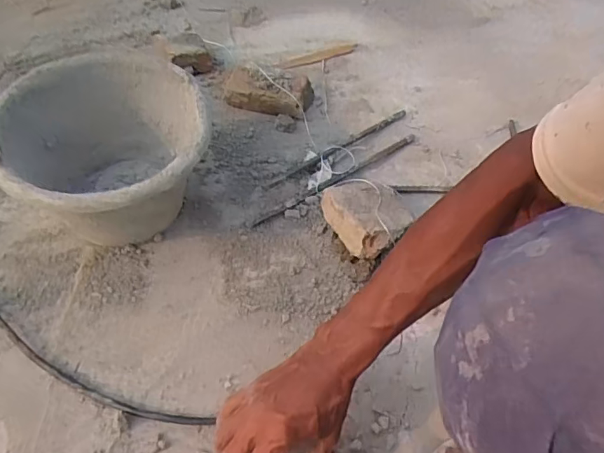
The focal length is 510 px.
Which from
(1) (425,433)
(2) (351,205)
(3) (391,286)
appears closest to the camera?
(3) (391,286)

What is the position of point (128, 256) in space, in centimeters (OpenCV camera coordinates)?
(-23.2, 4.0, 68.9)

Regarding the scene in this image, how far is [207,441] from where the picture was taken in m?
0.543

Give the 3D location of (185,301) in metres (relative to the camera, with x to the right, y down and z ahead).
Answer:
(-0.146, 0.095, 0.652)

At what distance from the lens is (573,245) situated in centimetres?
18.5

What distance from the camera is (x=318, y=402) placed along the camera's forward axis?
45.2cm

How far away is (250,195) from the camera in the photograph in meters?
0.769

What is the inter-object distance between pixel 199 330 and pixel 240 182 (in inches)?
9.90

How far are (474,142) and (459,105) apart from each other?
0.310 feet

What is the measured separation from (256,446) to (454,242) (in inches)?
9.70

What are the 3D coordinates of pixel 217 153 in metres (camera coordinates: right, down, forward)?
(-0.136, -0.120, 0.825)

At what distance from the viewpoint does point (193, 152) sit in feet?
1.968

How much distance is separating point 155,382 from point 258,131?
44.6 cm

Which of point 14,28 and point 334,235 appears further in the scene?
point 14,28

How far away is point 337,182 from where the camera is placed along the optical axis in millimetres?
780

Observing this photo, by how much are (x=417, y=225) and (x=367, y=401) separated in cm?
24.1

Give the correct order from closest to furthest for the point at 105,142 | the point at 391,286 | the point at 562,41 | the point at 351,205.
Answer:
the point at 391,286
the point at 351,205
the point at 105,142
the point at 562,41

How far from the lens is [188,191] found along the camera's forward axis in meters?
0.772

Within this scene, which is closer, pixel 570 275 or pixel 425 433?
pixel 570 275

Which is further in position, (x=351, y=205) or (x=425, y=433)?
(x=351, y=205)

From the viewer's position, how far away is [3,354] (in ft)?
1.955

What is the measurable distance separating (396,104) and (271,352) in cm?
55.1

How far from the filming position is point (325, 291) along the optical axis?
2.177ft
